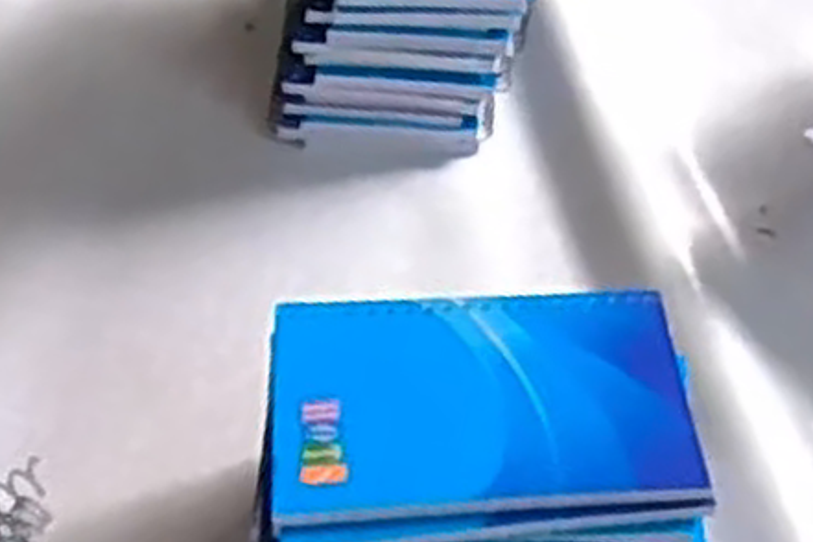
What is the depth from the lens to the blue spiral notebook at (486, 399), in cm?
43.7
